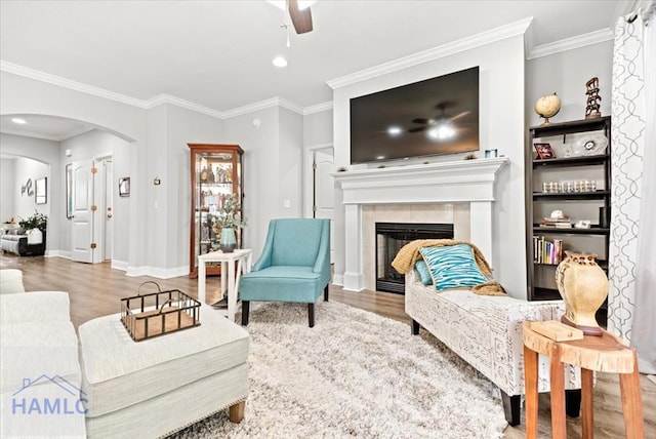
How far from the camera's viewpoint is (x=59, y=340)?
4.34 ft

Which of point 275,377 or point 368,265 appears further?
point 368,265

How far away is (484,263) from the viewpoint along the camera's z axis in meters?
2.35

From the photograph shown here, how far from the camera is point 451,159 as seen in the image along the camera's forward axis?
3357mm

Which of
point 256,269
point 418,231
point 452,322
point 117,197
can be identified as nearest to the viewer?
point 452,322

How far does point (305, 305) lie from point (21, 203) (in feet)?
31.3

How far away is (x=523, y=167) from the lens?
2.93m

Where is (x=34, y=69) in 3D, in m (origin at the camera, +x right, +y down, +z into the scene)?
(-3.44, -1.76, 3.76)

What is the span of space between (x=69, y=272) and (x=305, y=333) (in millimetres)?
4955

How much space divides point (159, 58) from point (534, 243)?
14.4ft

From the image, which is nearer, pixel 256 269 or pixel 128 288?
pixel 256 269

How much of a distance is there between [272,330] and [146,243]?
3.40 metres

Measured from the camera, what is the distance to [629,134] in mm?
2158

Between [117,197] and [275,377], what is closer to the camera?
[275,377]

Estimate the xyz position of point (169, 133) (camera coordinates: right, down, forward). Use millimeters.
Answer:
(-2337, -1263, 4738)

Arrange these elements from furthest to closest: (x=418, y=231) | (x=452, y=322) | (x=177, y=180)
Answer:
(x=177, y=180) → (x=418, y=231) → (x=452, y=322)

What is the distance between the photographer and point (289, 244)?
10.6ft

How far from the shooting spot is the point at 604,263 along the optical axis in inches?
114

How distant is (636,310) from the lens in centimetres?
205

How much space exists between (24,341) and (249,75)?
3553 mm

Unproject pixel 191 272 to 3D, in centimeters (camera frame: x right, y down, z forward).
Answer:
(-203, 78, 476)

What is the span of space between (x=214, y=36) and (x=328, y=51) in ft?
3.75

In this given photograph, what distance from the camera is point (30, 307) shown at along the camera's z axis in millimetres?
1634
